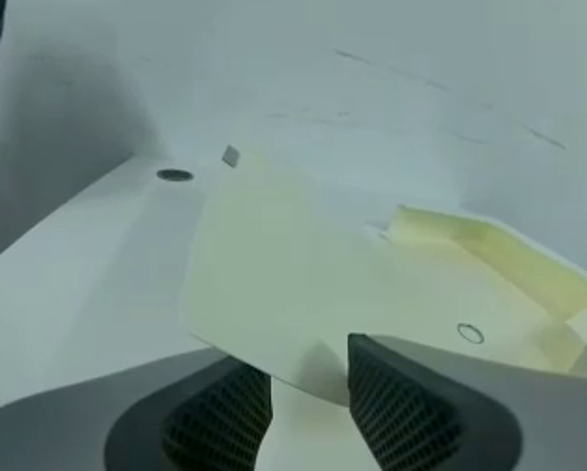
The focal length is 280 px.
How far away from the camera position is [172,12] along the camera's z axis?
0.445m

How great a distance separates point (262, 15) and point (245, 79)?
14.1cm

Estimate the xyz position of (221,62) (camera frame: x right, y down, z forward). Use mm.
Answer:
(-154, -353, 511)

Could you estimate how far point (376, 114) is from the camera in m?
0.620

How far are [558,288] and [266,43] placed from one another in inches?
26.84

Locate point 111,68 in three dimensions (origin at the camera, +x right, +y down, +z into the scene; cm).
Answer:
(-38.5, -33.4, 47.1)

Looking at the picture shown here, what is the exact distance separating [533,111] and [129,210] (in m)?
1.135

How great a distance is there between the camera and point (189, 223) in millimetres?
361

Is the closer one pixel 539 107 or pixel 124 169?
pixel 124 169

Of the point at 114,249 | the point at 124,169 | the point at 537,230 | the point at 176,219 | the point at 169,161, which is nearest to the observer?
the point at 114,249

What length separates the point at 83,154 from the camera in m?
0.536

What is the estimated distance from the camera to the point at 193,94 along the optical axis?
0.530m

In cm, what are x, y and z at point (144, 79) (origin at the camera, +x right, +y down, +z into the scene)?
(-31.4, -31.4, 49.7)

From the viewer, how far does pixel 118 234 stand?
0.990 ft

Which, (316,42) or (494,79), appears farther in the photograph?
(494,79)

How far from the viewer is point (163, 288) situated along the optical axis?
0.818ft

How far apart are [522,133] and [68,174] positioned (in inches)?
51.13

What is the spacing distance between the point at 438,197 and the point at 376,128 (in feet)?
0.979

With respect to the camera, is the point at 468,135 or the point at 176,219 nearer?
the point at 176,219

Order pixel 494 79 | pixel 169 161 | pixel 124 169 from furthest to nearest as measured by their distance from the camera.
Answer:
pixel 494 79, pixel 169 161, pixel 124 169

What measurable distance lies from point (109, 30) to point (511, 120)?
1103 mm

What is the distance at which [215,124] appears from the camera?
0.567m

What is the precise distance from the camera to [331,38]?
0.523 metres
